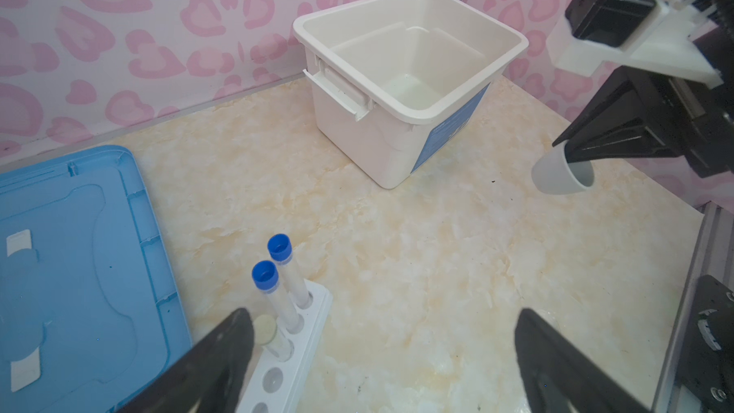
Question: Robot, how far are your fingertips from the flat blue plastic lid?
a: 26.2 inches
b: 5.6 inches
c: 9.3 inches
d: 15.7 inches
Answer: d

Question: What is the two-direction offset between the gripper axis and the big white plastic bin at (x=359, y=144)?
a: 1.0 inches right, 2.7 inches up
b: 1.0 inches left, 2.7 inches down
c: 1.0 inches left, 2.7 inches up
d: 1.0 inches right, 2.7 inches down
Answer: b

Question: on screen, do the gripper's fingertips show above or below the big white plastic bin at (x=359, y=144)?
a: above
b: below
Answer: b

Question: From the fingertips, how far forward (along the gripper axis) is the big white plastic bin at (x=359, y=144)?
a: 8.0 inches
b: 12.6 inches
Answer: b

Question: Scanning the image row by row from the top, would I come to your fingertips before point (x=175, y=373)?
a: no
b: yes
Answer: b

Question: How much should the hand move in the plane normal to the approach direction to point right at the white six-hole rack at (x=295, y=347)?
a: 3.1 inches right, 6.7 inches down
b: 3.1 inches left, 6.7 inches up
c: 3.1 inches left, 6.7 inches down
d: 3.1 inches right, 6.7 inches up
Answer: c

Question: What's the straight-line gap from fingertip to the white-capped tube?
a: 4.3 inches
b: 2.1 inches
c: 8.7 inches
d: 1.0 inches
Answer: a

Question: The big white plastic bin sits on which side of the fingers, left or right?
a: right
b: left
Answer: b

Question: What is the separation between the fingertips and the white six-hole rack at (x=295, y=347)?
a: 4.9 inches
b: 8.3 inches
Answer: b

